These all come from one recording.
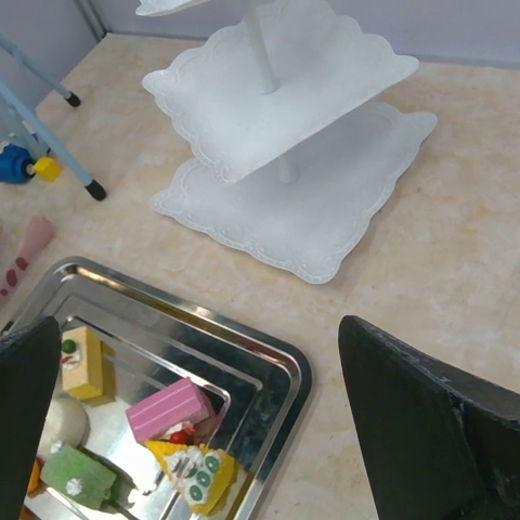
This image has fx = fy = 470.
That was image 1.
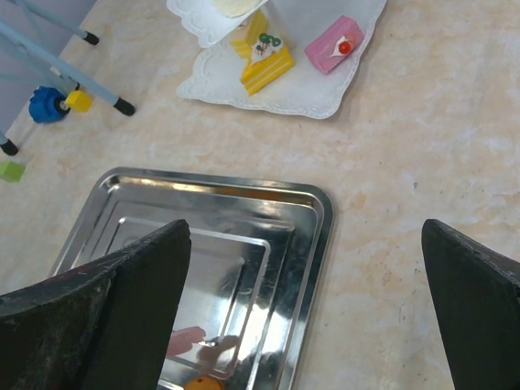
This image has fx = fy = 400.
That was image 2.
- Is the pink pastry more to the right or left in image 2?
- Right
